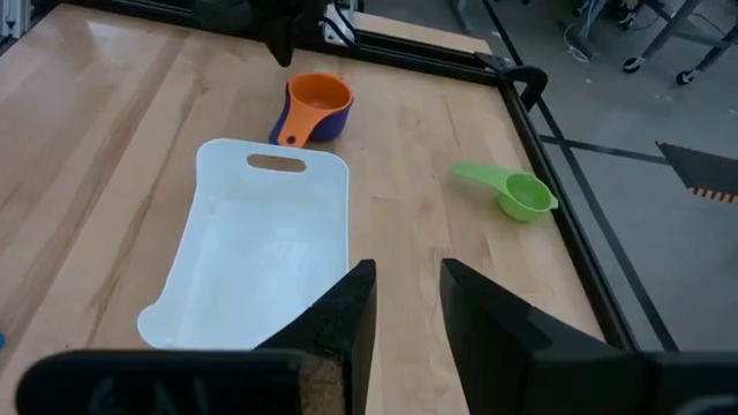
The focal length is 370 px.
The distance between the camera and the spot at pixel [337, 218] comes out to 40cm.
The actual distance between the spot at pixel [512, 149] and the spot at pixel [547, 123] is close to 215cm.
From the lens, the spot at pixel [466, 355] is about 8cm away.
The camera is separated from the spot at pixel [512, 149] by 58cm.
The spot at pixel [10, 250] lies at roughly 32cm from the camera.
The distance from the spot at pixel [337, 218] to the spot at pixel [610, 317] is 32cm.
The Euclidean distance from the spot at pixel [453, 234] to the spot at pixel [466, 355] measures 37cm.
